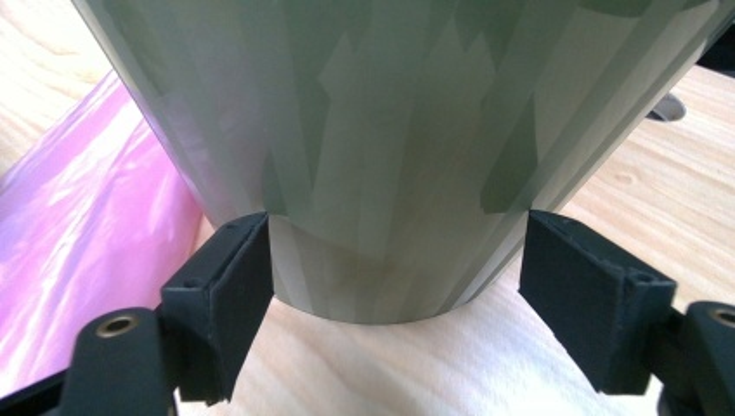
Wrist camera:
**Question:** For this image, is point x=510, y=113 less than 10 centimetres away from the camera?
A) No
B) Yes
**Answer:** B) Yes

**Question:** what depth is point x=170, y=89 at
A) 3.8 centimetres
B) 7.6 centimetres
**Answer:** B) 7.6 centimetres

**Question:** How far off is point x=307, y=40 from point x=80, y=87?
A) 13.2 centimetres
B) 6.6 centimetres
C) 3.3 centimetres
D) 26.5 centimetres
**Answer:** D) 26.5 centimetres

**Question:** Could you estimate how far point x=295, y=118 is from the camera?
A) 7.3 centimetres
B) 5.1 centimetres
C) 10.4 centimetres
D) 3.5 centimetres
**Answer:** A) 7.3 centimetres

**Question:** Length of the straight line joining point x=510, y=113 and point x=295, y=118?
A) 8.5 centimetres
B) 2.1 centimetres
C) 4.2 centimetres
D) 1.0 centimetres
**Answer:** C) 4.2 centimetres

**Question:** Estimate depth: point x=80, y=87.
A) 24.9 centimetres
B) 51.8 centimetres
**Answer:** A) 24.9 centimetres

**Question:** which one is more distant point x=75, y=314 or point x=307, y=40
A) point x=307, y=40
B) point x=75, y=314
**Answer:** B) point x=75, y=314

